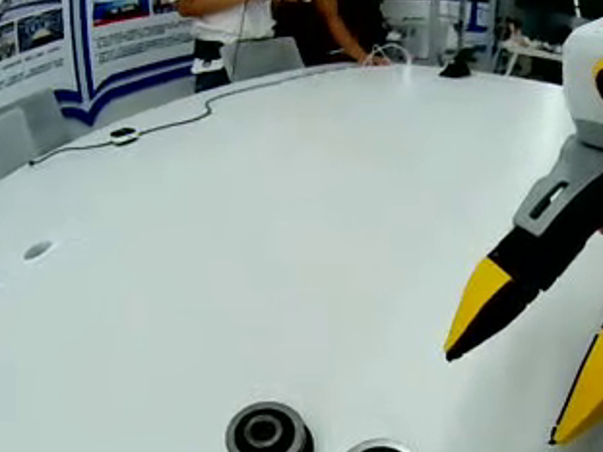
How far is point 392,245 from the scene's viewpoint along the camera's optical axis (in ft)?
1.17

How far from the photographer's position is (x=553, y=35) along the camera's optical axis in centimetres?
407.2

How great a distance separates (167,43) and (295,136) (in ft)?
6.84

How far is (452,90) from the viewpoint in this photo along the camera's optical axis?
3.353 ft

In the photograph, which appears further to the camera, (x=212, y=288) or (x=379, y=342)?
(x=212, y=288)

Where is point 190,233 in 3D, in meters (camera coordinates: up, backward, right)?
(-0.006, -0.420, -0.116)

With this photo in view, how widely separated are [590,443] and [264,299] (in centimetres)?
24.4

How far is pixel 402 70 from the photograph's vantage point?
1.39 meters

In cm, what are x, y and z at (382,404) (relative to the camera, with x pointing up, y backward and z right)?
(-10.0, -21.2, 4.3)

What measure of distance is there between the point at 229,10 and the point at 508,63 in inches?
150.92

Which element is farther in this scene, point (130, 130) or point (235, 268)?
point (130, 130)

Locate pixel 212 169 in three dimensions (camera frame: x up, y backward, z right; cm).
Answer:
(8.2, -58.3, -13.0)

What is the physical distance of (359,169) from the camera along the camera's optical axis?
52.4 cm

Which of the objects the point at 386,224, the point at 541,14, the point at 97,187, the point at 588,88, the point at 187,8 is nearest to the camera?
the point at 588,88

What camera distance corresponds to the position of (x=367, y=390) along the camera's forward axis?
0.731 feet

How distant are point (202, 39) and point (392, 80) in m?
0.81

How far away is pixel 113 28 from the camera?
197.2 cm

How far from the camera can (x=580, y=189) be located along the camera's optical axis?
0.16 metres

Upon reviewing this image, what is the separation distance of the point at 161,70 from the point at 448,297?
251.3 centimetres

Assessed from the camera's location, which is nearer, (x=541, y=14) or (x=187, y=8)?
(x=187, y=8)

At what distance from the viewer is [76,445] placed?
0.20 meters

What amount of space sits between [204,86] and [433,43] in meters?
1.38

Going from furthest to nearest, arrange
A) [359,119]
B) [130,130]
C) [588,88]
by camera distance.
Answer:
[130,130], [359,119], [588,88]
